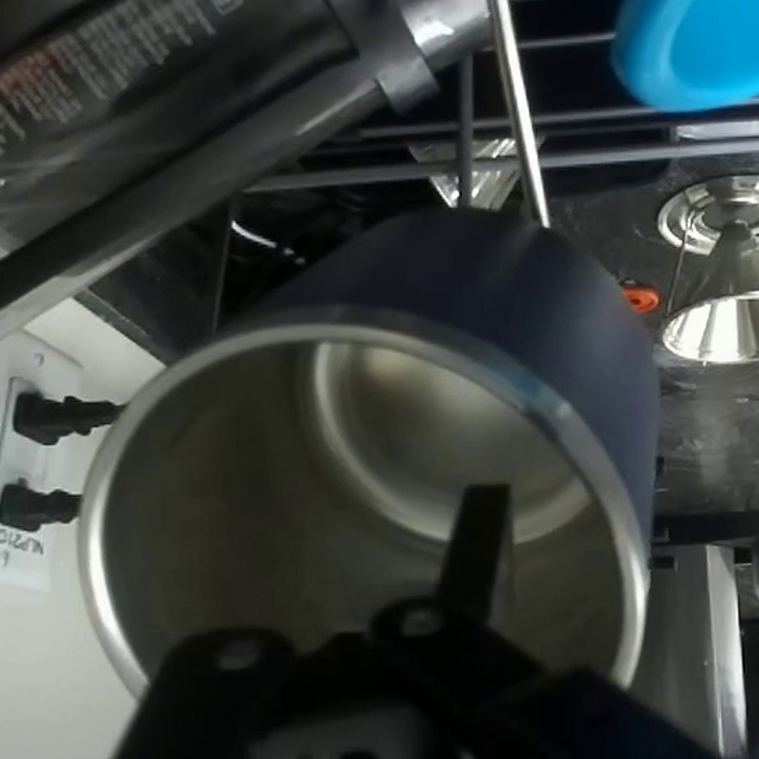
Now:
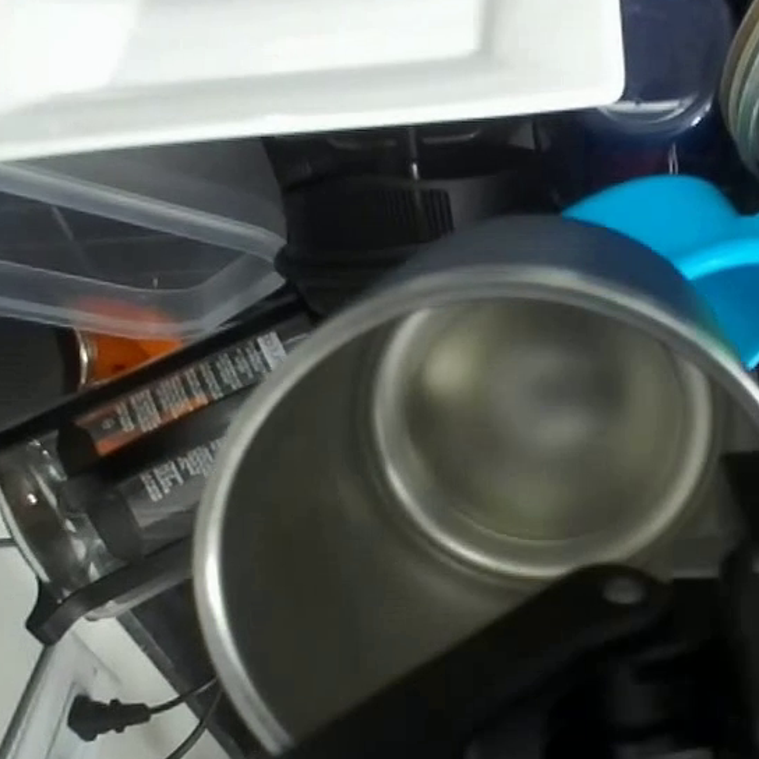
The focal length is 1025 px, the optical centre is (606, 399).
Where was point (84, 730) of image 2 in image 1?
[39, 434]
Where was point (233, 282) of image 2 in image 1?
out of view
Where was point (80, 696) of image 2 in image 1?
[25, 394]
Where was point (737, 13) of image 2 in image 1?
out of view
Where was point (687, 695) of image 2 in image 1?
on the gripper
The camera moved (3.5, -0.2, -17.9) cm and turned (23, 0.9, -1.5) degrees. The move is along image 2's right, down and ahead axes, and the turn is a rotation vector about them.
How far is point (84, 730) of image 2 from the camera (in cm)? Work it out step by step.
Match in image 1: (39, 434)
Lens distortion: small
Without the rotation = (39, 434) rotated by (-23, -0.9, 1.5) degrees = (-47, 861)
Parallax in x = -47 - 84 = -131 px
Pixels from centre = -47 - 606 = -653 px
Depth = (focal length × move right - pixels from centre × move ahead) / parallax = (1025 × 3.5 - (-653) × (-17.9)) / (-131) = (3587.5 - 11688.7) / (-131) = -8101.2 / (-131) = 61.8 cm
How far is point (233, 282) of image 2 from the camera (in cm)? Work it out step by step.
Match in image 1: out of view, so can't triangulate
Depth by eye ≈ 45.7 cm
